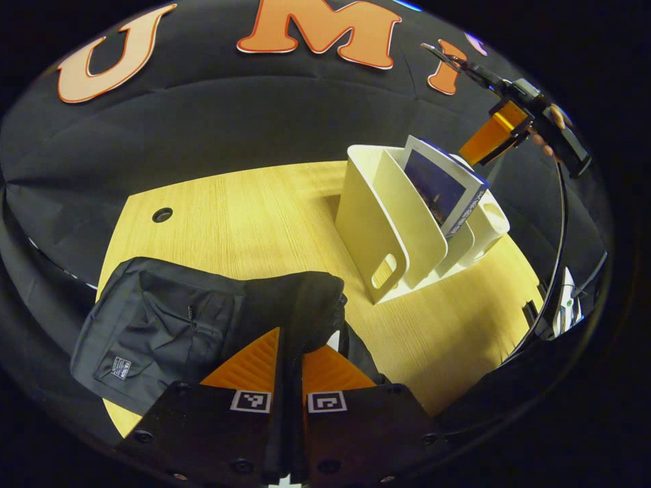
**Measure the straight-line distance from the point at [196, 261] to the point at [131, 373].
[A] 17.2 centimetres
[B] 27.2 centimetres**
B

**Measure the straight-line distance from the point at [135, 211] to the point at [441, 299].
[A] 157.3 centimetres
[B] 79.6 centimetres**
B

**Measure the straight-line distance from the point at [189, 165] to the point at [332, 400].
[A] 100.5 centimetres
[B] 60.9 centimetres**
B

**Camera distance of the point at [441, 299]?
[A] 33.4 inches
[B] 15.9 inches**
B

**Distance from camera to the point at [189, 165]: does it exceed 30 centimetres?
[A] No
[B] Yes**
B

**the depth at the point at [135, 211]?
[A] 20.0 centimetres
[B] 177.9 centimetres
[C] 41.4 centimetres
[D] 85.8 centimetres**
C

